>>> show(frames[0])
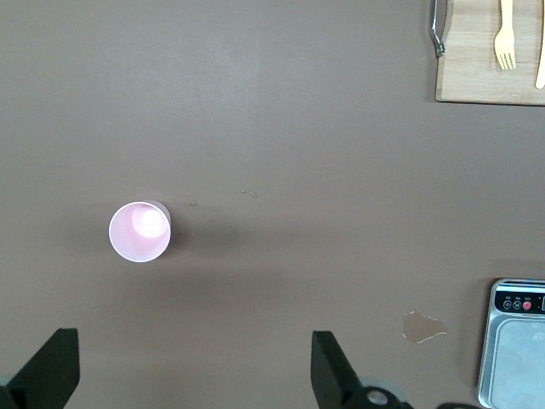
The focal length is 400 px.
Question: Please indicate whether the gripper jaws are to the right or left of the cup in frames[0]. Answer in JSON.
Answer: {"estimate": "right"}

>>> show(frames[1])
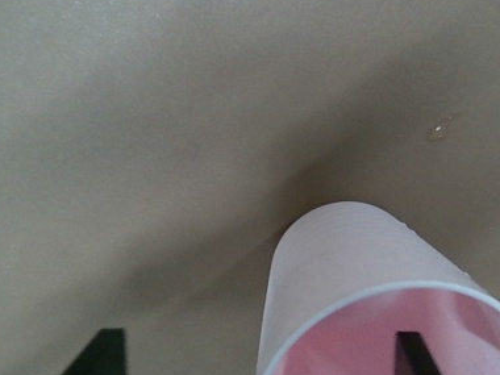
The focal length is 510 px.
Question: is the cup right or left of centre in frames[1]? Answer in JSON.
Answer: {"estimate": "right"}

